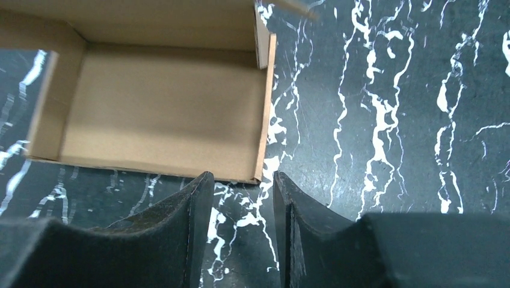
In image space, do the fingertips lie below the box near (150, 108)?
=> Yes
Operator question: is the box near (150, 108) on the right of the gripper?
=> No
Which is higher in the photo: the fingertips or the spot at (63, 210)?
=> The fingertips
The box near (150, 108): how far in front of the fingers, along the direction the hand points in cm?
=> 11.1 cm
